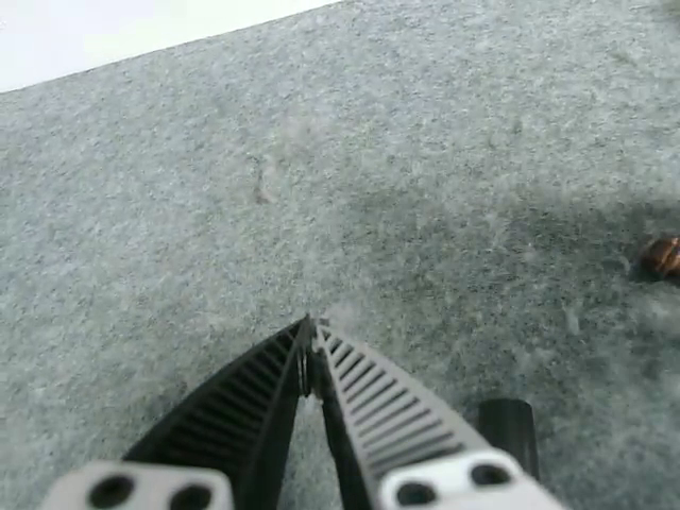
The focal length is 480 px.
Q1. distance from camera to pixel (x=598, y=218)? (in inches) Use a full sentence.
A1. The camera is separated from pixel (x=598, y=218) by 8.5 in.

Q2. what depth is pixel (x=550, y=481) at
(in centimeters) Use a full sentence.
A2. The distance between the lens and pixel (x=550, y=481) is 15.9 cm.

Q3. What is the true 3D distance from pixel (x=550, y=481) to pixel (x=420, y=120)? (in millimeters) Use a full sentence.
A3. Measured in 3D, the distance from pixel (x=550, y=481) to pixel (x=420, y=120) is 203 mm.

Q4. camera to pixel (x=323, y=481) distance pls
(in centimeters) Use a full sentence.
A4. Pixel (x=323, y=481) has a depth from the camera of 17.8 cm.

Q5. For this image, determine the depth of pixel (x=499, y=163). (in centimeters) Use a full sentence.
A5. Relative to the camera, pixel (x=499, y=163) sits at a depth of 25.1 cm.

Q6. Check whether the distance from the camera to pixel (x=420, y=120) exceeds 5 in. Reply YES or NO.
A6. YES.

